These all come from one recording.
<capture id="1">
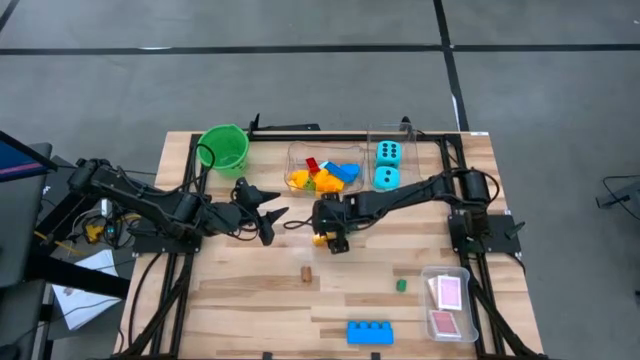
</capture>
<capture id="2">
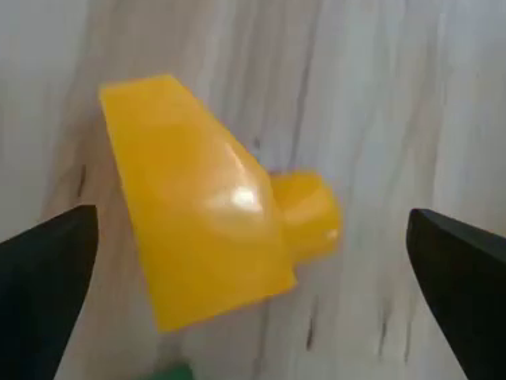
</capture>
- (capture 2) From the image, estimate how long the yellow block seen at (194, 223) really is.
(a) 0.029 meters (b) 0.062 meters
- b
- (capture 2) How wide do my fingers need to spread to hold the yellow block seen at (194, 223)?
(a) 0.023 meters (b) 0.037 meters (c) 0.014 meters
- b
